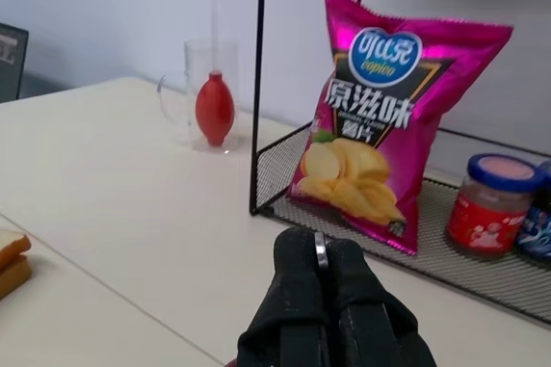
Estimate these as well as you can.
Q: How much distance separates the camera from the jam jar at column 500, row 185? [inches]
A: About 12.0 inches from the camera.
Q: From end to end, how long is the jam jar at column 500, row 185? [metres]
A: I'd guess 0.090 metres.
